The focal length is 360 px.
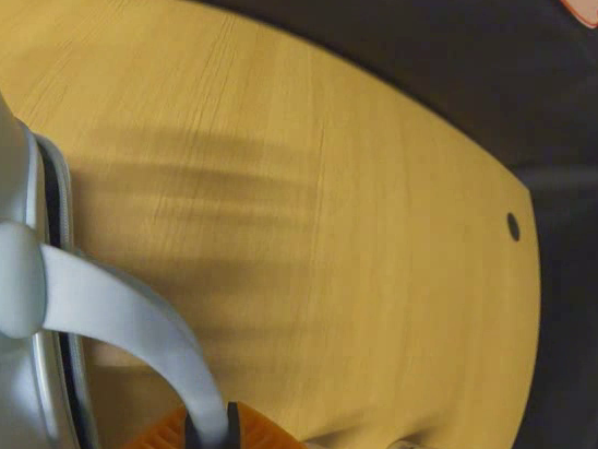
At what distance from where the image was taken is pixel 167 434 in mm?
92

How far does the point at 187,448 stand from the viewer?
8.6cm

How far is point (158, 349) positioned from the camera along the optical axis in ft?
0.298

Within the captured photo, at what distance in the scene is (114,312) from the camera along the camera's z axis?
8.4 cm

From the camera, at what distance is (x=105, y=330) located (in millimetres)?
82

